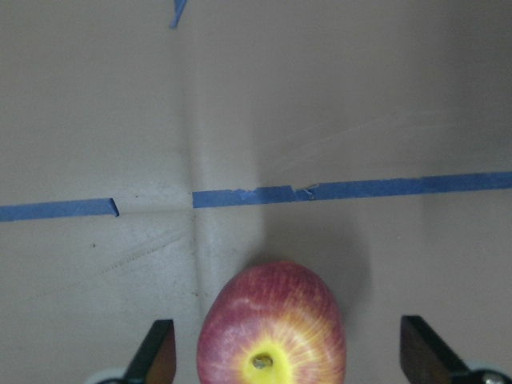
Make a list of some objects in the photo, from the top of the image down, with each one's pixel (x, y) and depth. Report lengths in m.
- blue tape strip: [498, 180], 0.211 m
- blue tape strip: [99, 206], 0.228 m
- red apple: [279, 322], 0.171 m

